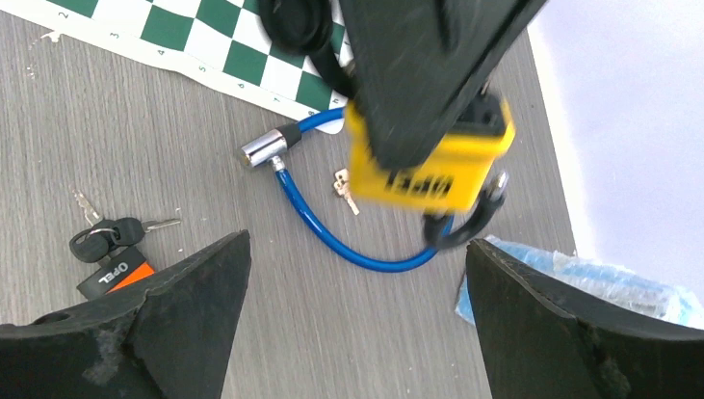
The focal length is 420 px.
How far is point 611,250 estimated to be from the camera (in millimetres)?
585

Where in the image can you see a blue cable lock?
[356, 243]

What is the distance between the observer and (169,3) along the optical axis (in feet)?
1.249

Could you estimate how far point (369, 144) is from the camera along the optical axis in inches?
4.16

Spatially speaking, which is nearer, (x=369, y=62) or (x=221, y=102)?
(x=369, y=62)

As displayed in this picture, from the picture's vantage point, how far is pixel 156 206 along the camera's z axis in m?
0.349

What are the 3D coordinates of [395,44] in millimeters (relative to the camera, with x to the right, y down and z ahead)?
(9, -33, 88)

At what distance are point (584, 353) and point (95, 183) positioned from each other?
14.15 inches

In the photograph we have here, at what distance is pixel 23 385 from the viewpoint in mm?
56

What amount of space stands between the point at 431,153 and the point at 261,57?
0.351 meters

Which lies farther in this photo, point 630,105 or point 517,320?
point 630,105

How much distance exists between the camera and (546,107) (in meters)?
0.630

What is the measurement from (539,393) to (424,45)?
7.8cm

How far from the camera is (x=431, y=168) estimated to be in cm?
12.1

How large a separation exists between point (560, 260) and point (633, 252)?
22.8 centimetres

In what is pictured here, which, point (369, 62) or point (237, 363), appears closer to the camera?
point (369, 62)

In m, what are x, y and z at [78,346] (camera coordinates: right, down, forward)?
(-0.040, 0.021, 0.062)

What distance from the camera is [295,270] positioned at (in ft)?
1.303
